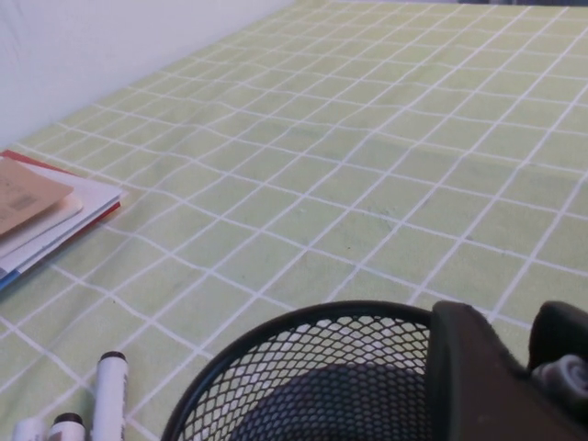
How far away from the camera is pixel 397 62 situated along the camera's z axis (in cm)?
57.0

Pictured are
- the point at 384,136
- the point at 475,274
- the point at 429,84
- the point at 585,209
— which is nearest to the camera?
the point at 475,274

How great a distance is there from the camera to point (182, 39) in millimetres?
712

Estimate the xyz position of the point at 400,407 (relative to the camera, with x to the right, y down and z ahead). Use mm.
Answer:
(35, 56, 173)

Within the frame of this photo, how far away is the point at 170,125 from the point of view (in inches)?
21.51

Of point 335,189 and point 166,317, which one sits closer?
point 166,317

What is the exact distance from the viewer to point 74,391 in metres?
0.287

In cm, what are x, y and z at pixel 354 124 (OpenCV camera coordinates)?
(5.6, -8.8, 47.5)

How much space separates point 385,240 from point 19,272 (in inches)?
9.17

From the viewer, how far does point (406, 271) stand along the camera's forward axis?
31.4 cm

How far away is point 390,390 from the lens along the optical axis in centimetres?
17.2

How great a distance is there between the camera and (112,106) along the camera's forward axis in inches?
24.40

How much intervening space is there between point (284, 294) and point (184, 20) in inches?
19.97

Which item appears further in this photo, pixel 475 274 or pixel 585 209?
pixel 585 209

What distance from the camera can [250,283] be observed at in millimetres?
331

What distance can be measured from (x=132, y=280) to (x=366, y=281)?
5.84 inches

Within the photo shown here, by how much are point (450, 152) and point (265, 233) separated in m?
0.152

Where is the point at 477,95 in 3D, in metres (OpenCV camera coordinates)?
(0.160, -0.113, 0.476)

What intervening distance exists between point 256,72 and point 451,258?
0.384m

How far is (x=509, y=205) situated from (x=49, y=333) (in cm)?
28.7

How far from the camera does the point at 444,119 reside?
0.452m

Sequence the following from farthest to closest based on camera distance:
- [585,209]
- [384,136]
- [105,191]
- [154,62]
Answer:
[154,62] → [384,136] → [105,191] → [585,209]
